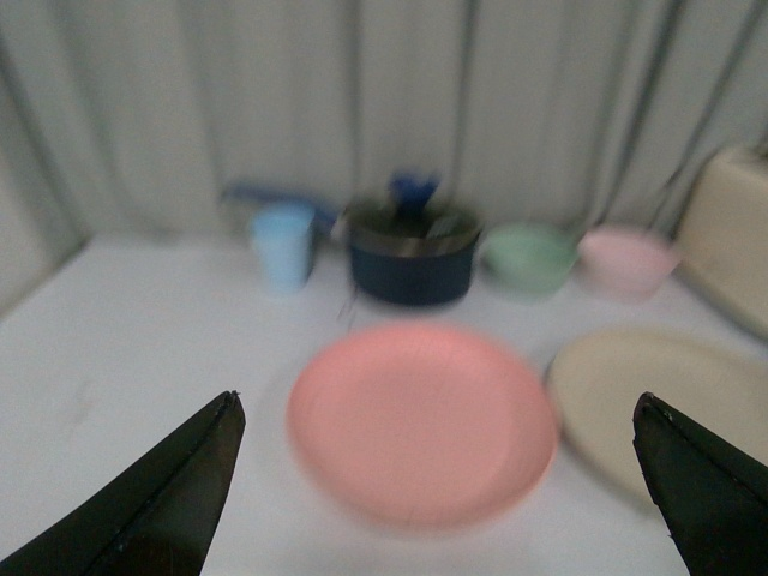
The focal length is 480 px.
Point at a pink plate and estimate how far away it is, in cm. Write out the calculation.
Position in the image: (420, 420)
Edge pixels: (287, 425), (556, 425)
Apparent size = 556 - 287 = 269 px
Real size: about 22.1 cm
Distance = focal length * real size / apparent size = 480 * 22.1 / 269 = 39.4 cm
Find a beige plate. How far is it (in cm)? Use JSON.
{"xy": [601, 372], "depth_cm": 47.5}
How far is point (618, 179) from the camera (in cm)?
64.4
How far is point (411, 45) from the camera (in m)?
0.536
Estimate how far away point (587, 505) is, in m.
0.364
